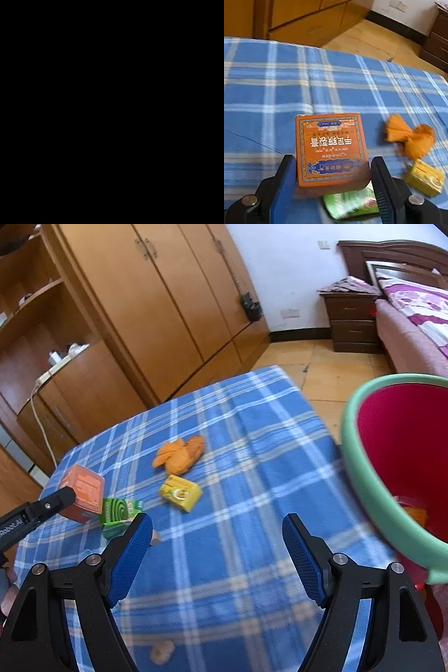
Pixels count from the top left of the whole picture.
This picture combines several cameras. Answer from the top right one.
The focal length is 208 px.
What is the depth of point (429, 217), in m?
0.064
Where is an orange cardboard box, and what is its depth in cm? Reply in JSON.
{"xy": [331, 151], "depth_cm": 12.4}
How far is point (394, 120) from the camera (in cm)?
24.9
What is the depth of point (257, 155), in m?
0.190
